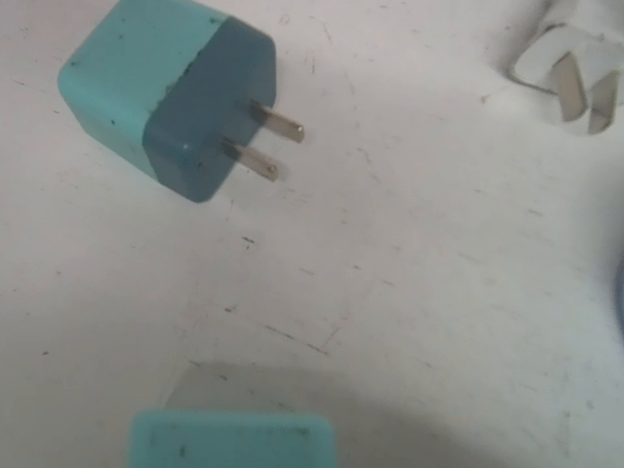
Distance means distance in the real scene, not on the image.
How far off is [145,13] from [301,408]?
103 millimetres

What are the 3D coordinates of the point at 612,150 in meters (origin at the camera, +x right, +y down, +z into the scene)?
(0.077, -0.020, 0.136)

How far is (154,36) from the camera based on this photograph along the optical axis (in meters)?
0.11

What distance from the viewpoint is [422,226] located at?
0.12 metres

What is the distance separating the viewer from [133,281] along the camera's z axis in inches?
4.43

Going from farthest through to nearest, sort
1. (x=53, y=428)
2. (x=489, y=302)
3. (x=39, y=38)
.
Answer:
(x=39, y=38) > (x=489, y=302) > (x=53, y=428)

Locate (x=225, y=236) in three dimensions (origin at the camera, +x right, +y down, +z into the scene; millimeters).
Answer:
(-25, 1, 119)

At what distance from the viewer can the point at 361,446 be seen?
0.341ft

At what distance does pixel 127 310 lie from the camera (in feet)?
0.36

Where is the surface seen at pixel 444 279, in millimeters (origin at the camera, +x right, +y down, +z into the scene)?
(32, 11, 120)

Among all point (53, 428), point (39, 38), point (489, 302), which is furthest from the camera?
point (39, 38)

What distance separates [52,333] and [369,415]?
8.3 centimetres

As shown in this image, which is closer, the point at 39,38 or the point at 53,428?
the point at 53,428

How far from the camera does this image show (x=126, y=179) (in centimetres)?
12.3

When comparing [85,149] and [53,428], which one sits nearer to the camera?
[53,428]

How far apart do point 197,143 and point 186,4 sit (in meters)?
0.04

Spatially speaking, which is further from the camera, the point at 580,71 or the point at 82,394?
the point at 580,71

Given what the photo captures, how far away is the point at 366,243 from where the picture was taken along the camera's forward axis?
122mm

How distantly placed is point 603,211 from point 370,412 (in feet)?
0.25

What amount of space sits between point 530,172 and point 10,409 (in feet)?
0.49

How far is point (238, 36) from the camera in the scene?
11.1cm

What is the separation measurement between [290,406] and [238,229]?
0.150 ft

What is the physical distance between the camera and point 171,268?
115 millimetres
